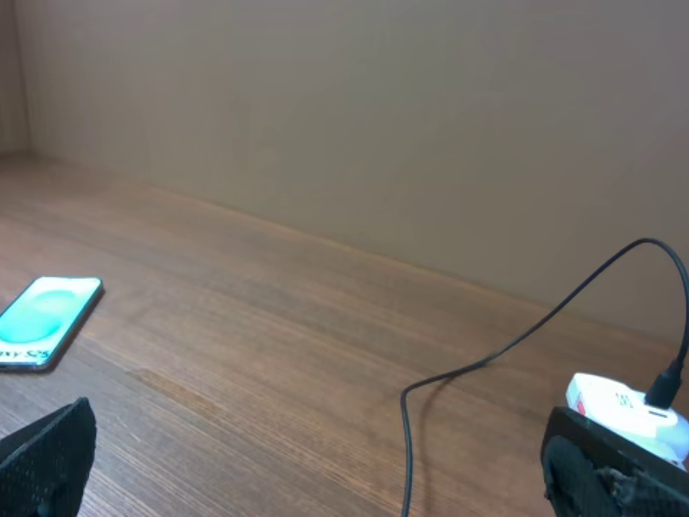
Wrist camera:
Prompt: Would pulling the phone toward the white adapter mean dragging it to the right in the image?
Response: yes

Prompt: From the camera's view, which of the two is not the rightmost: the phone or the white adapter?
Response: the phone

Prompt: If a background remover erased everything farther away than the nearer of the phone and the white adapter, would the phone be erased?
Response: yes

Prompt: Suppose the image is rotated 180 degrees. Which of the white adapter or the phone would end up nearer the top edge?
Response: the white adapter

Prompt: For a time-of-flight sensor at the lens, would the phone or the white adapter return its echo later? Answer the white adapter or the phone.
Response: the phone

